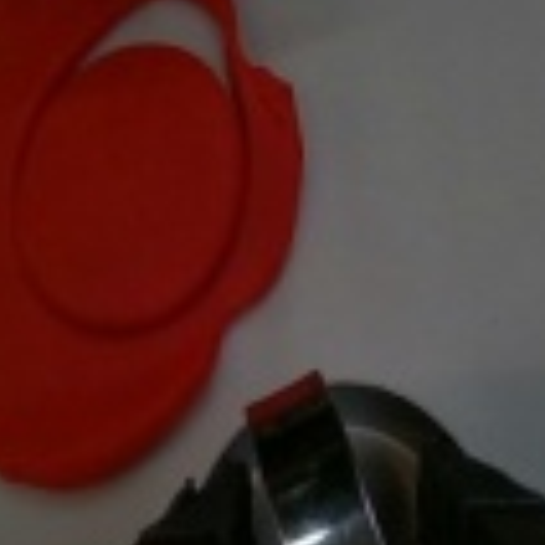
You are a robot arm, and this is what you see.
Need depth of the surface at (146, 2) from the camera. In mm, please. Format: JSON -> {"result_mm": 179}
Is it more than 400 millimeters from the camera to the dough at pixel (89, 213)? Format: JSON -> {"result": false}
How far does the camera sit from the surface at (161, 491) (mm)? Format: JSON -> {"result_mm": 154}
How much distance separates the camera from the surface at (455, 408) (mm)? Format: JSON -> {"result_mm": 151}
